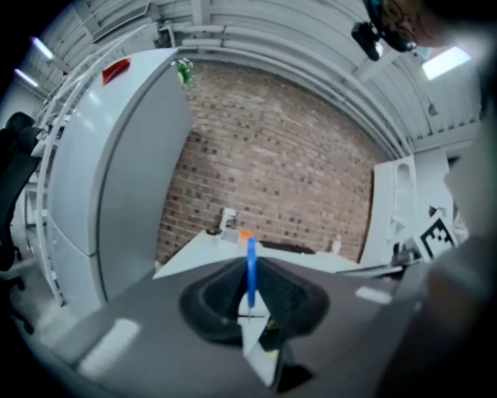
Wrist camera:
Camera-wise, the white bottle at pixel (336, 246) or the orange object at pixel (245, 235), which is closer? It's the orange object.
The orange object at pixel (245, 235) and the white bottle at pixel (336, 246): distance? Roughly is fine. approx 85 centimeters
